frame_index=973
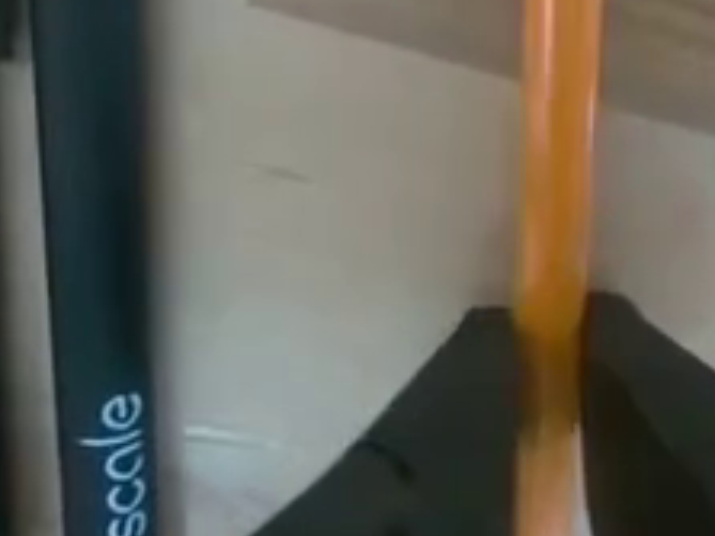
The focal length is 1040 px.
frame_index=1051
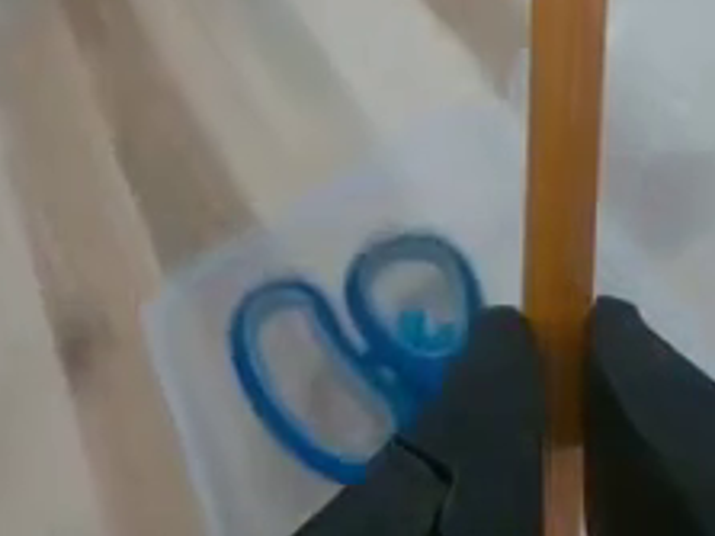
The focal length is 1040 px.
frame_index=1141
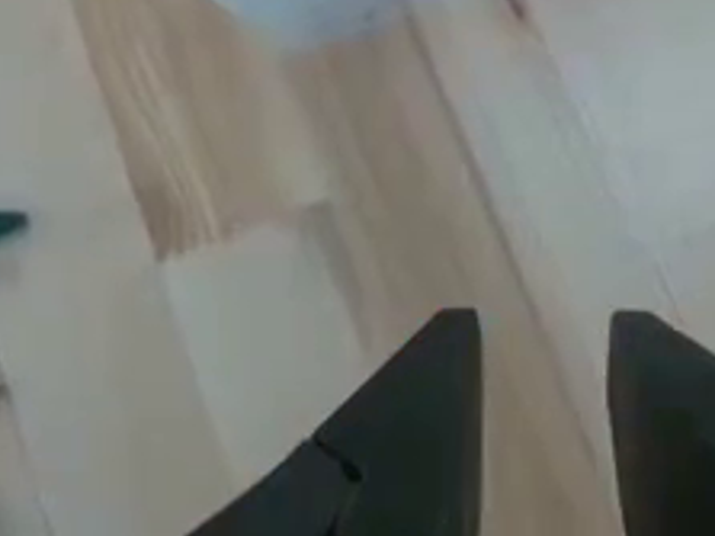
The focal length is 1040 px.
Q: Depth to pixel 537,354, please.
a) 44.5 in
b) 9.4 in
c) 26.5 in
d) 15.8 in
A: b)
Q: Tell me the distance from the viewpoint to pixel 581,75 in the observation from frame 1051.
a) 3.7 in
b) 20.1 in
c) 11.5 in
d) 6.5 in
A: a)
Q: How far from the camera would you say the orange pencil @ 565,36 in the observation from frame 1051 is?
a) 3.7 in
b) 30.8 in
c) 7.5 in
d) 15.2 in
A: a)
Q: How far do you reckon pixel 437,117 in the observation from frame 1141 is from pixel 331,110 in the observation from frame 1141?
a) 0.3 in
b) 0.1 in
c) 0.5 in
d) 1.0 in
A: d)
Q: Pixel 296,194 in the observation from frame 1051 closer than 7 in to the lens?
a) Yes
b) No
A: b)
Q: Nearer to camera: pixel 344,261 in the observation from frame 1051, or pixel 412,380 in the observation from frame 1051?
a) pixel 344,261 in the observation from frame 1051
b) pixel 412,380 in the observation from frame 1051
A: b)
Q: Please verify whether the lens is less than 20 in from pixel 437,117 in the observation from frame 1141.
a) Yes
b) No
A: a)
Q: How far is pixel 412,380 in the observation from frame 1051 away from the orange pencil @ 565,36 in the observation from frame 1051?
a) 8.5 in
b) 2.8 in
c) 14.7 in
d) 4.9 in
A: a)
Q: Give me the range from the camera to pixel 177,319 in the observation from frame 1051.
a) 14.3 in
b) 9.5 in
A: a)
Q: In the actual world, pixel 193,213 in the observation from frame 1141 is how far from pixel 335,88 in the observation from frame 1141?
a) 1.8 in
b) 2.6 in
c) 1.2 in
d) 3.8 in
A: a)
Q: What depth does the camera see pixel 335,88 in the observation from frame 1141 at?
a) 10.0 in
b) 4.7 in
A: a)
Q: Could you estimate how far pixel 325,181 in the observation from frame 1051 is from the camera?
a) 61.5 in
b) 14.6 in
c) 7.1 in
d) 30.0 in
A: b)
